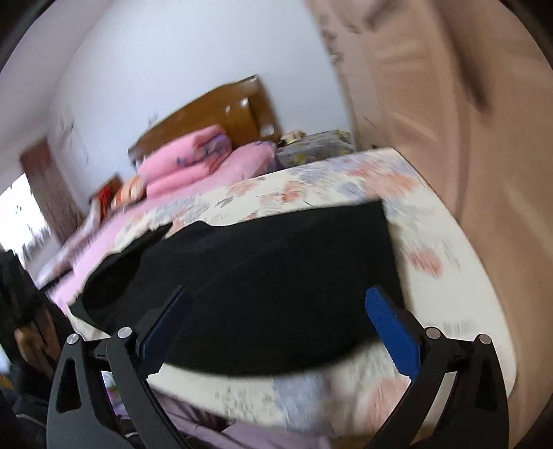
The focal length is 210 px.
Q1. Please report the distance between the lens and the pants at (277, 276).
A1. That's 25.5 centimeters.

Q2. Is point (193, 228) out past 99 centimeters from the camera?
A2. no

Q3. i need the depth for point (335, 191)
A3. 40.8 centimeters, roughly.

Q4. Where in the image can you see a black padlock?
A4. There isn't a black padlock in this view.

